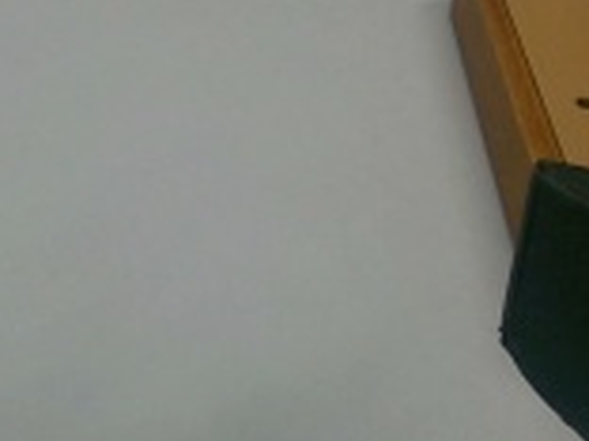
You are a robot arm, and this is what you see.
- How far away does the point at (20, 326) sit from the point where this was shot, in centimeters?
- 19.6cm
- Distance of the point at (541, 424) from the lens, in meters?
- 0.204m
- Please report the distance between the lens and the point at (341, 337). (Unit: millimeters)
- 212mm
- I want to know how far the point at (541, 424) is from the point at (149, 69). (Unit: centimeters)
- 16.7cm
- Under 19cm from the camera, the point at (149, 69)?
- no
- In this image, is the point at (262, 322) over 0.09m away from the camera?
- yes
